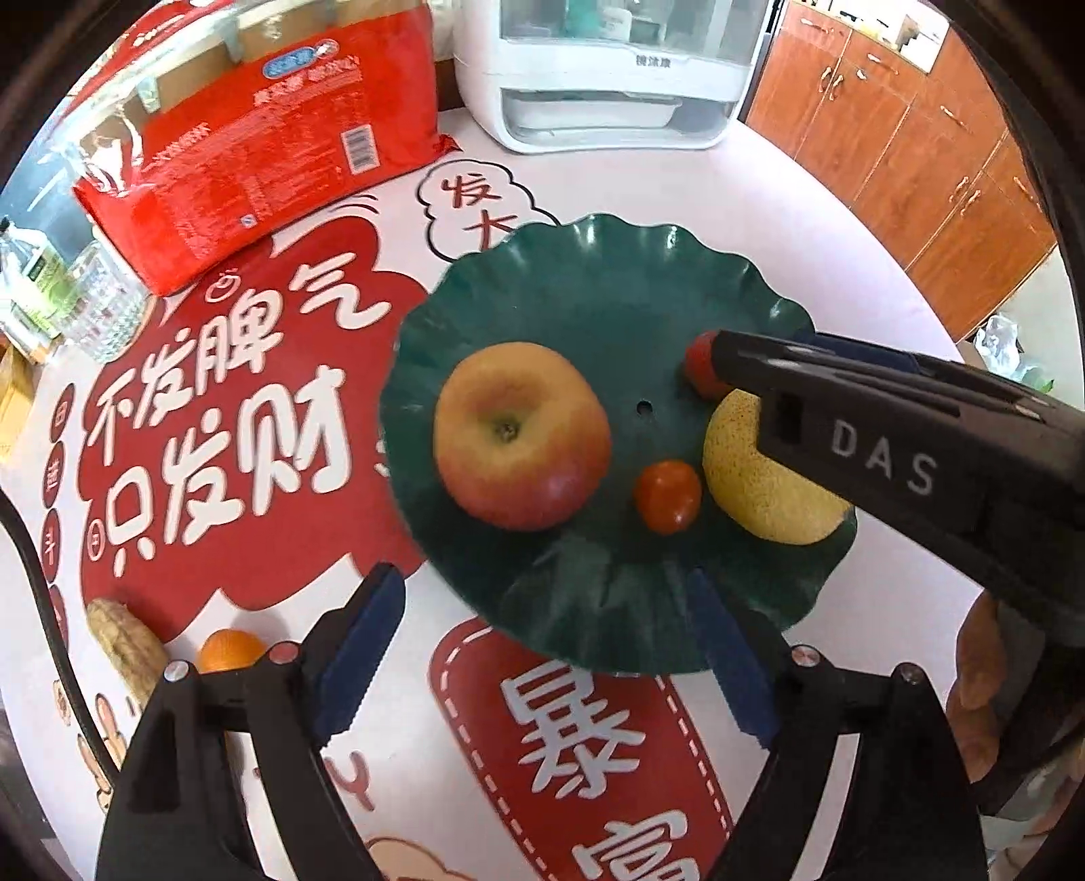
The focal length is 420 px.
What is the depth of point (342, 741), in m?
0.141
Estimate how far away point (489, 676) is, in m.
0.158
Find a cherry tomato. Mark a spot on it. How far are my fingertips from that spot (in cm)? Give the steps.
Where the fingertips would meet: pixel (539, 568), depth: about 13.1 cm
Cherry tomato: pixel (668, 487), depth: about 15.8 cm
Forward = object depth - fingertip depth = 15.8 - 13.1 = 2.7 cm
Right of the fingertips: about 5.1 cm
Down from the fingertips: about -2.4 cm
Distance = sqrt(forward^2 + right^2 + down^2) = sqrt(2.7^2 + 5.1^2 + (-2.4)^2) = 6.2 cm
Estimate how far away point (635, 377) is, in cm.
20.0
